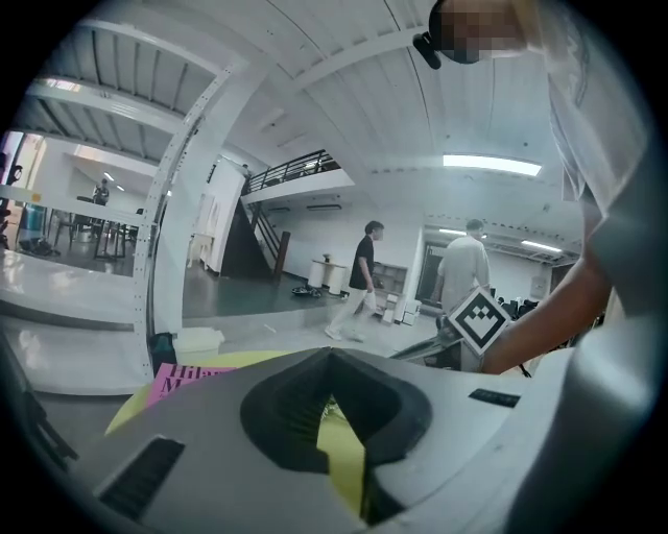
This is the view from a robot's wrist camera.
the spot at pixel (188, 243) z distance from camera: 2.9 feet
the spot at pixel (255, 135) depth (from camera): 16.4 feet
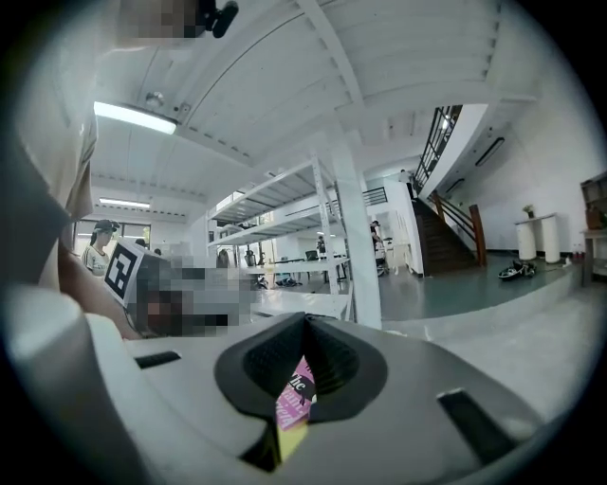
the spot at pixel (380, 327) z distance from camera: 3.9 feet
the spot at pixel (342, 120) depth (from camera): 4.9 feet
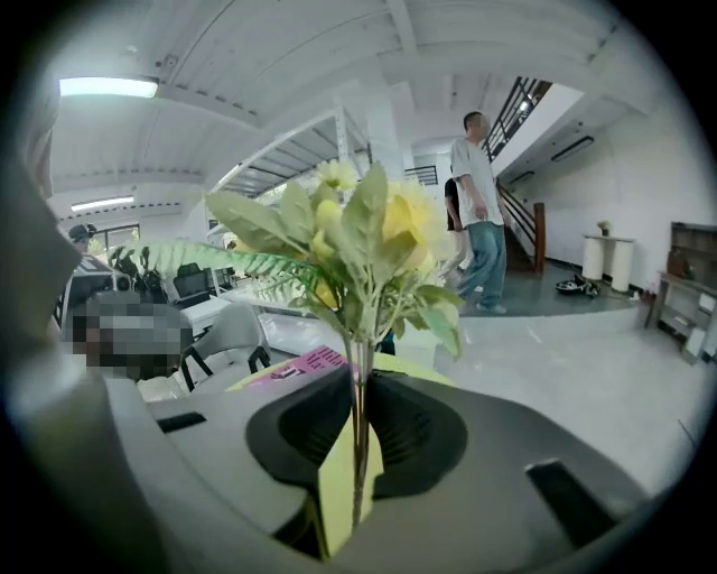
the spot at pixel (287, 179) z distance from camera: 5.5 feet
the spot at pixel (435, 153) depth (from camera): 19.5 feet
